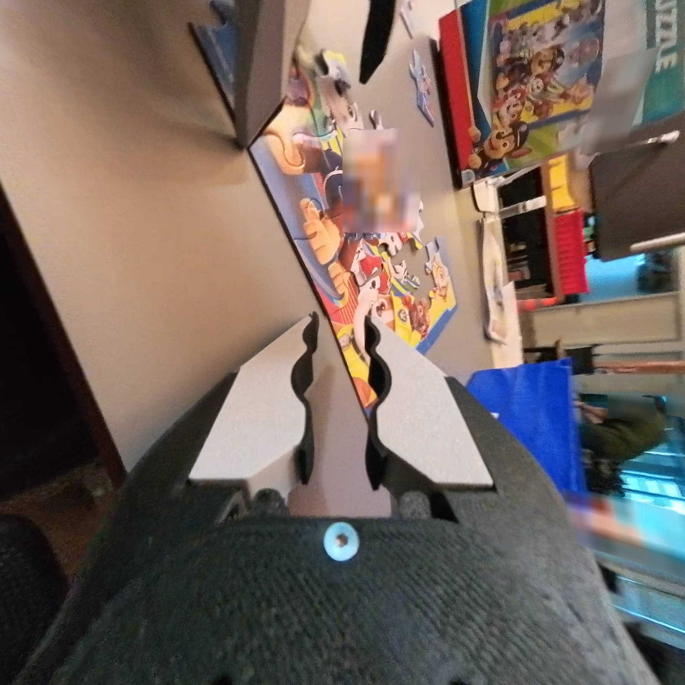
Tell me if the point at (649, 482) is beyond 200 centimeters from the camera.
Yes
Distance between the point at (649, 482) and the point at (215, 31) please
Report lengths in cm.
649 centimeters
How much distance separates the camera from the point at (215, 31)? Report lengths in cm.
12 centimeters
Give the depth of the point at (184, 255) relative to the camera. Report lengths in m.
0.11 meters
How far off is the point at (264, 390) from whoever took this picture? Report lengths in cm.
9 centimeters
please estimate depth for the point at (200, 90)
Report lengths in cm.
12 centimeters
